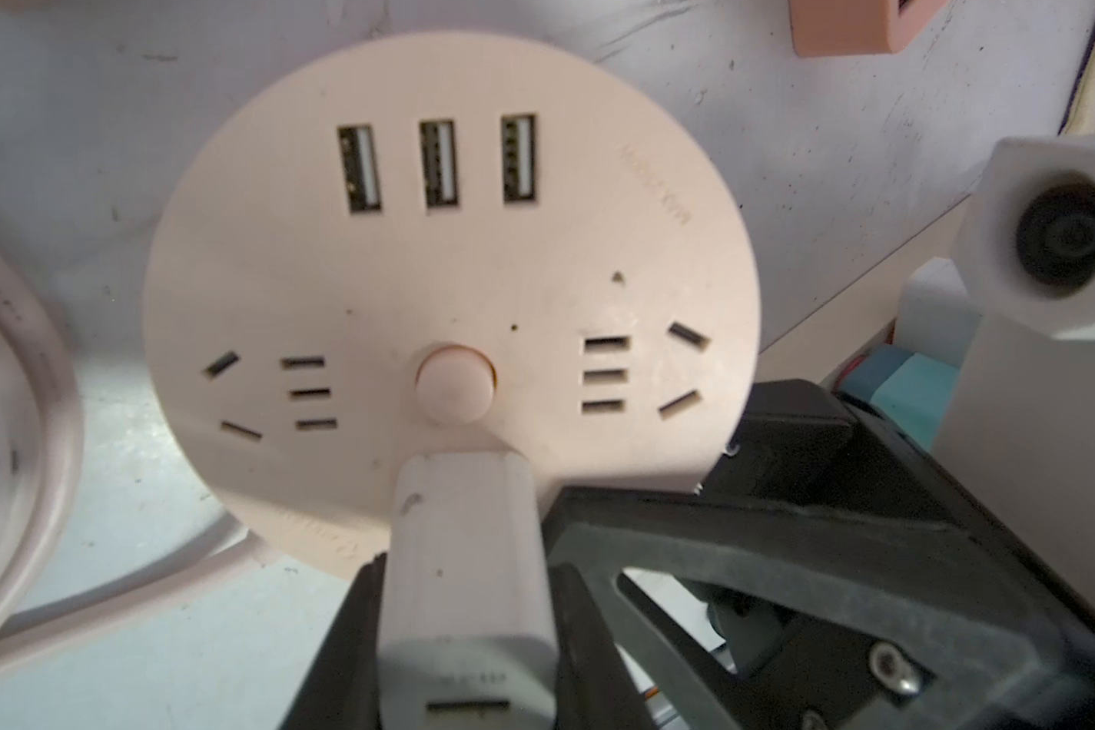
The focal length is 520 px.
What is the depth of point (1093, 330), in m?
0.09
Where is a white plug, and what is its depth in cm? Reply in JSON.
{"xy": [463, 566], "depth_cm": 7.5}
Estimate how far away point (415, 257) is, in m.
0.08
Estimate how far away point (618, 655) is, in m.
0.07
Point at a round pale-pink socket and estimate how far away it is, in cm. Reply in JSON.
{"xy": [449, 262], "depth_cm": 8.4}
